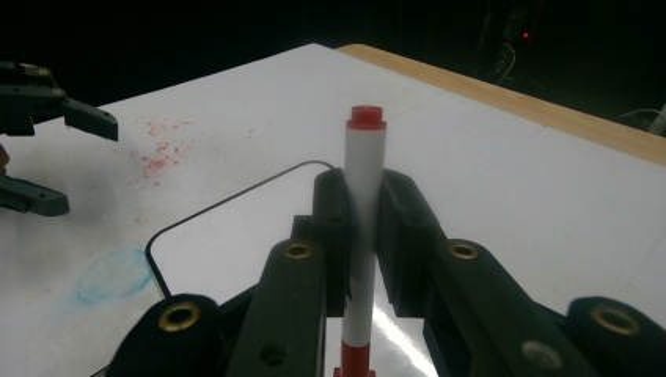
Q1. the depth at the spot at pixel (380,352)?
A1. 17.7 cm from the camera.

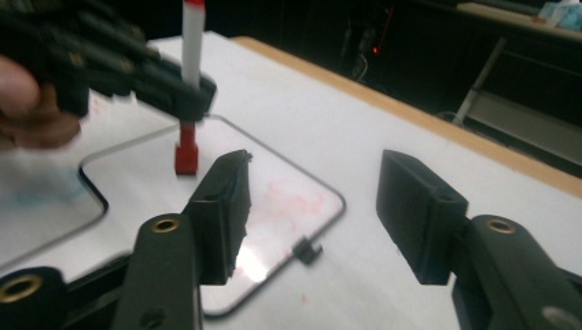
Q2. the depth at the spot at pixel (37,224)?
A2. 22.0 cm from the camera.

